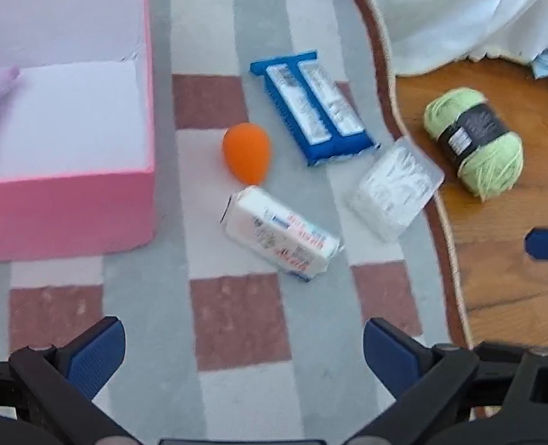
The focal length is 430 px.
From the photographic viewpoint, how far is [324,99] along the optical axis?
1.308 ft

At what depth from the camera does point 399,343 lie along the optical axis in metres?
0.12

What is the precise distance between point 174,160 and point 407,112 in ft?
0.89

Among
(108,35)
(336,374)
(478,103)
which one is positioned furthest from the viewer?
(478,103)

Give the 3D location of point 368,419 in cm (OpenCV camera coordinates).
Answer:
(7.4, 14.9, 29.7)

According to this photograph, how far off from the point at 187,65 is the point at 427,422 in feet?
1.31

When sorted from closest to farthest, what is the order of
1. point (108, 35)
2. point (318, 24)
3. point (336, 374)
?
point (336, 374) → point (108, 35) → point (318, 24)

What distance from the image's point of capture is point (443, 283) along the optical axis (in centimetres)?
37.0

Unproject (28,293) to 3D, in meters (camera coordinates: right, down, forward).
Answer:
(-0.175, 0.051, 0.270)

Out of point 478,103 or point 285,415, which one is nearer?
point 285,415

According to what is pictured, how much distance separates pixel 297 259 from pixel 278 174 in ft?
0.29

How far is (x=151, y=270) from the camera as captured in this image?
30.4 centimetres

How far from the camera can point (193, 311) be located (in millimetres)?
299

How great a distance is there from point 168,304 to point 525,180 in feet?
1.48

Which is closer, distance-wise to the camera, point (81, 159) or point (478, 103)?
point (81, 159)

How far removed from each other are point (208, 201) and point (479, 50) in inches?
18.22

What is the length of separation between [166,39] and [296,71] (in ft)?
0.45

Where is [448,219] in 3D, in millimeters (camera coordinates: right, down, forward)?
(176, -3, 408)

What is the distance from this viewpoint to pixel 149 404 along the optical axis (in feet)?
0.86

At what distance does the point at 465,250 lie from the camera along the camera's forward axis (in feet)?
1.31

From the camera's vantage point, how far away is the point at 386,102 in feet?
1.47

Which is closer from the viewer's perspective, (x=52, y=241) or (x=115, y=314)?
(x=52, y=241)

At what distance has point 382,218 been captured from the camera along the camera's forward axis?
1.166 ft
